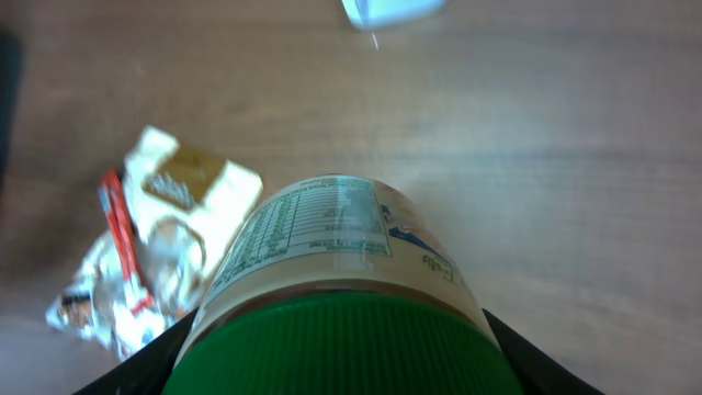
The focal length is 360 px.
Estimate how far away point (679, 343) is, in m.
0.265
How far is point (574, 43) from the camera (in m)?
0.294
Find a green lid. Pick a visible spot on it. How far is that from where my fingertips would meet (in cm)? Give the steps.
Where the fingertips would meet: at (347, 326), depth ≈ 9.5 cm
Green lid: at (344, 341), depth ≈ 5.6 cm
Forward = object depth − fingertip depth = 5.6 − 9.5 = -3.9 cm
Right of the fingertips ≈ 0.0 cm
Down from the fingertips ≈ -1.2 cm
Straight-line distance = √(forward² + right² + down²) = √((-3.9)² + 0.0² + (-1.2)²) = 4.1 cm
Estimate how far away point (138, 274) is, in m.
0.352
